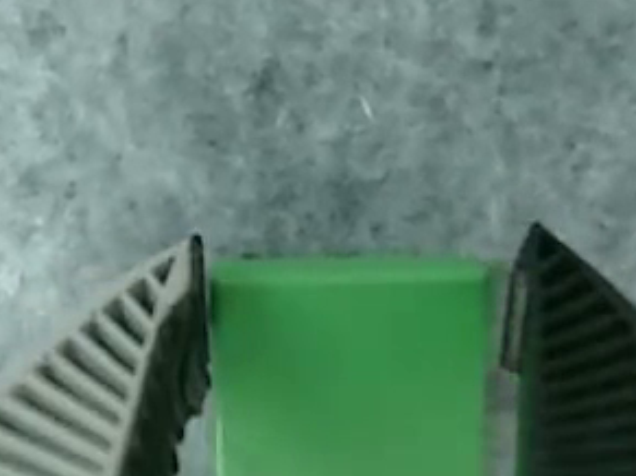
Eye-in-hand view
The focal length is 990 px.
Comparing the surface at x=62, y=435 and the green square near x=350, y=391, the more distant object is the green square near x=350, y=391.
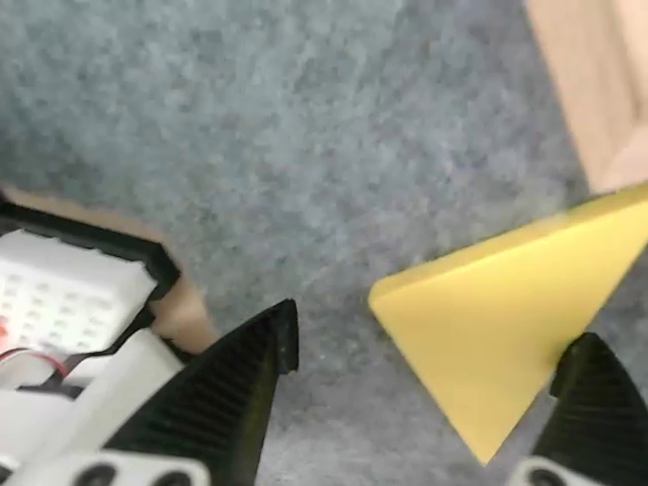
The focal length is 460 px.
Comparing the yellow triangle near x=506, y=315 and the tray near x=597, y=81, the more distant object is the yellow triangle.
